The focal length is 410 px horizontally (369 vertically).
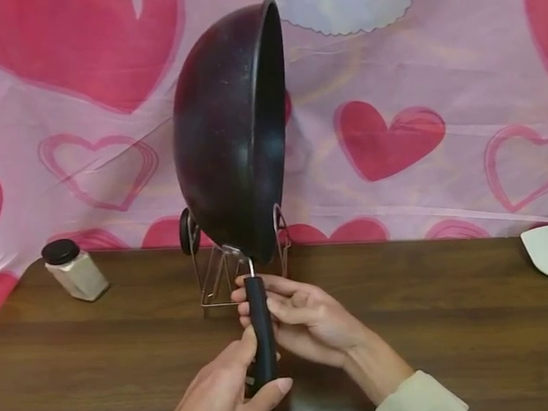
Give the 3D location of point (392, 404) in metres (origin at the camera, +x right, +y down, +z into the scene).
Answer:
(0.105, 0.198, 0.338)

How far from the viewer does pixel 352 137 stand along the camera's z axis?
24.05 inches

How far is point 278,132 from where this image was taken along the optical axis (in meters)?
0.586

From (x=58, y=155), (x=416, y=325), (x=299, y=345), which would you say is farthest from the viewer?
(x=58, y=155)

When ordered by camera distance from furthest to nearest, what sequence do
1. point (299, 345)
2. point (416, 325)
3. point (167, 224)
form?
point (167, 224) → point (416, 325) → point (299, 345)

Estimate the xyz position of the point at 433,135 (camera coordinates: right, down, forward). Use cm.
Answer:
(22.9, -11.2, 57.8)

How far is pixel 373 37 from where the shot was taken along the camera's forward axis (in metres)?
0.515

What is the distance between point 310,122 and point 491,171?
0.284 metres

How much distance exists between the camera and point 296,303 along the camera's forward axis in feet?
1.390

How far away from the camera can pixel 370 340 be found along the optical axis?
388 millimetres

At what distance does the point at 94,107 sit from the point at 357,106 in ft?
1.115

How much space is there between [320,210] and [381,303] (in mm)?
196

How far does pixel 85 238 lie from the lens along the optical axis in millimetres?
738

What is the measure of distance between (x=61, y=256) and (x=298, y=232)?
338mm

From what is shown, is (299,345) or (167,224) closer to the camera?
(299,345)

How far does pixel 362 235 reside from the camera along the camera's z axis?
67.7 centimetres

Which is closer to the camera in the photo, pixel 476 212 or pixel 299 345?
pixel 299 345

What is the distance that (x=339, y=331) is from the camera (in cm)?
38.1

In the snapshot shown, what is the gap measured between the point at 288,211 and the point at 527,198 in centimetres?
38.6

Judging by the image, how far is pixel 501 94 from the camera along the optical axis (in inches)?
20.50

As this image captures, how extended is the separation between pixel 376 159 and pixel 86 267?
45.2 centimetres

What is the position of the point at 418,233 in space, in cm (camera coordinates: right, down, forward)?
(24.5, 5.1, 66.7)
